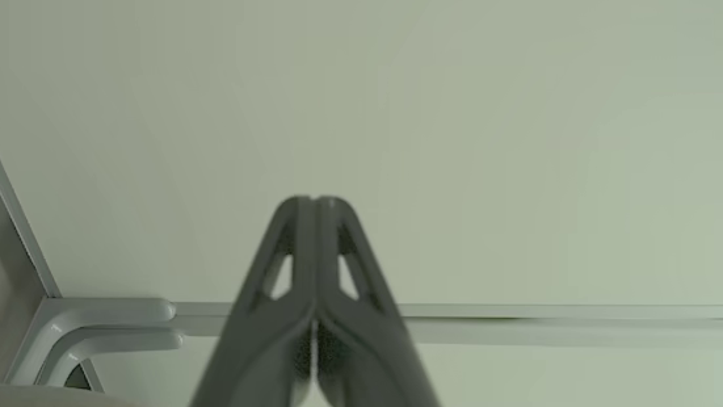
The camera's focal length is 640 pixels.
**How far back from the lens is the spot at [139, 109]?
(1) 68.5 cm
(2) 32.2 cm**
1

**Determine the distance from the spot at [248, 221] to the spot at [139, 109].
(1) 11.3 cm
(2) 18.7 cm**
2

**Looking at this photo, what's the depth of the spot at [559, 318]?
(1) 58.1 cm
(2) 86.8 cm
(3) 129.6 cm**
2

**the camera and the spot at [336, 103] less than 40 cm apart?
(1) No
(2) Yes**
1

